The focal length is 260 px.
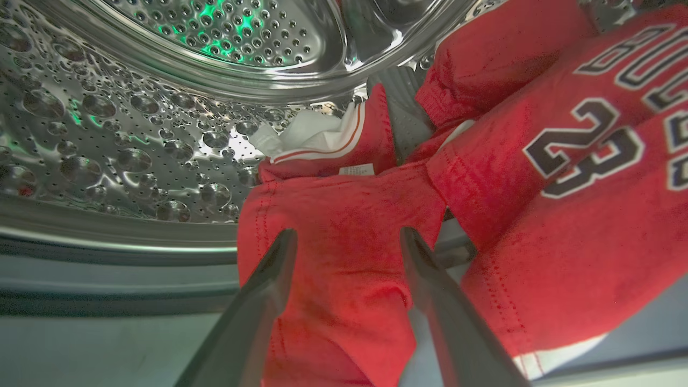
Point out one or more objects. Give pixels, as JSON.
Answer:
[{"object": "red clothes", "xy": [344, 257]}]

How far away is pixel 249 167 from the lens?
0.931 ft
